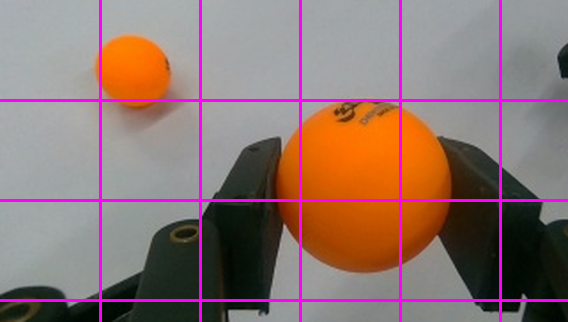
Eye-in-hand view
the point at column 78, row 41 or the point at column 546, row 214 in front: The point at column 546, row 214
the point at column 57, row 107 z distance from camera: 0.243 m
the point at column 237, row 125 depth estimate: 0.244 m
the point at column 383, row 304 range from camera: 0.192 m
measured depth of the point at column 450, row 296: 0.195 m
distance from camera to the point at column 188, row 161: 0.229 m
